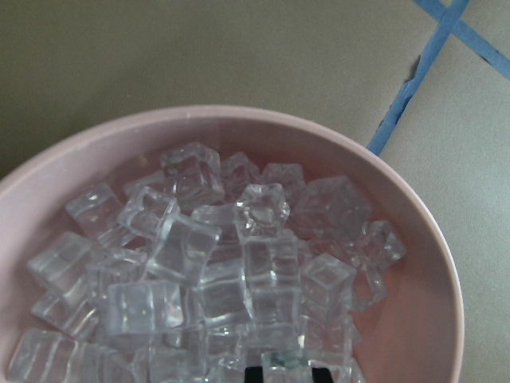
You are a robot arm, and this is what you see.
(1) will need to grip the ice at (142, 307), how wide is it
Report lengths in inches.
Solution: 0.8 inches
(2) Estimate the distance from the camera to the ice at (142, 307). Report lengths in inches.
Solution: 5.9 inches
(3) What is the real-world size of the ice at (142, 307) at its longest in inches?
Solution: 1.1 inches
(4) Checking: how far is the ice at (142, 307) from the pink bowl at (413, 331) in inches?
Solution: 4.9 inches
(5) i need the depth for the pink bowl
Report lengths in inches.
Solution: 6.8 inches
